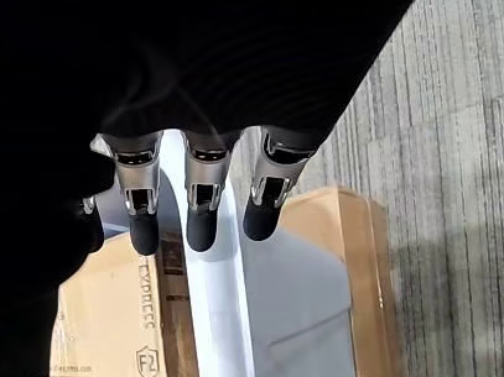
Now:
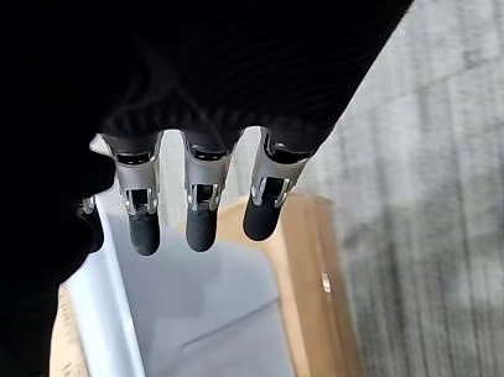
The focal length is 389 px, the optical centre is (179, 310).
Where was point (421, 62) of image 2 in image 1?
[490, 74]
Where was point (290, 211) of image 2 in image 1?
[346, 212]
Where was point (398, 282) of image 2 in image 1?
[452, 295]
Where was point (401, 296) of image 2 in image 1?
[455, 310]
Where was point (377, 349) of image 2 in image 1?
[424, 363]
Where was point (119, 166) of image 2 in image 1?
on the gripper
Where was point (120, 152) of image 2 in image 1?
on the gripper
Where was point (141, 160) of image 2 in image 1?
on the gripper
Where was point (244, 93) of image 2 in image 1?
on the gripper
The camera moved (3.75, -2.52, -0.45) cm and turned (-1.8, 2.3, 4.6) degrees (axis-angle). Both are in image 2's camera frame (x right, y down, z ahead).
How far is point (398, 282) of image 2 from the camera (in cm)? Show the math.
In image 1: (452, 295)
Lens distortion: small
With the camera's turn undone = (452, 295) rotated by (1.8, -2.3, -4.6) degrees = (427, 263)
Disparity in x = 427 - 398 = 29 px
Pixels from centre = 427 - 179 = 248 px
Depth = (focal length × move right - pixels from centre × move ahead) / disparity = (389 × 3.75 - 248 × (-0.45)) / 29 = (1458.75 - (-111.6)) / 29 = 1570.35 / 29 = 54.1 cm
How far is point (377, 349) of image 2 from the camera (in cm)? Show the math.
In image 1: (424, 363)
Lens distortion: small
With the camera's turn undone = (424, 363) rotated by (1.8, -2.3, -4.6) degrees = (405, 331)
Disparity in x = 405 - 377 = 28 px
Pixels from centre = 405 - 179 = 226 px
Depth = (focal length × move right - pixels from centre × move ahead) / disparity = (389 × 3.75 - 226 × (-0.45)) / 28 = (1458.75 - (-101.7)) / 28 = 1560.45 / 28 = 55.7 cm
